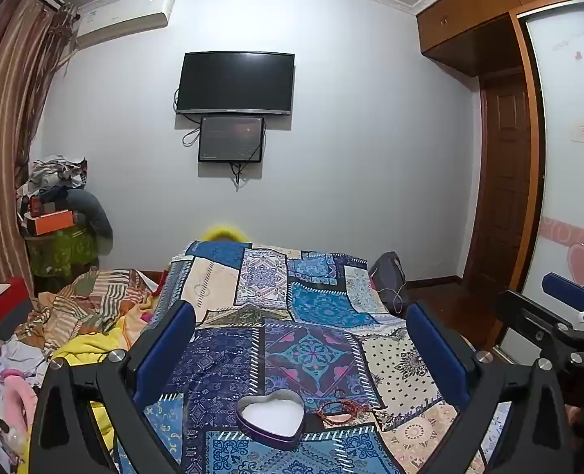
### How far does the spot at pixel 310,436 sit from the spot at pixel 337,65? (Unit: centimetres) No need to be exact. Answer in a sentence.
As the crow flies, the spot at pixel 337,65 to the spot at pixel 310,436 is 190 centimetres.

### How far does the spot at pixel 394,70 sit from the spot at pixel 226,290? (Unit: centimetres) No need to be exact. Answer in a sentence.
As the crow flies, the spot at pixel 226,290 to the spot at pixel 394,70 is 189 centimetres.

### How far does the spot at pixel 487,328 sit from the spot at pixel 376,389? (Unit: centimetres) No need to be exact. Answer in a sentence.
As the crow flies, the spot at pixel 376,389 to the spot at pixel 487,328 is 166 centimetres.

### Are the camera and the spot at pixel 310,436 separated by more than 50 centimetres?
no

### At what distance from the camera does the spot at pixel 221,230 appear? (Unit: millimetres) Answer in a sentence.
Looking through the camera, the spot at pixel 221,230 is about 1618 millimetres away.

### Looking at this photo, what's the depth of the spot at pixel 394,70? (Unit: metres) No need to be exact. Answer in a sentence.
The distance between the lens and the spot at pixel 394,70 is 1.49 metres.

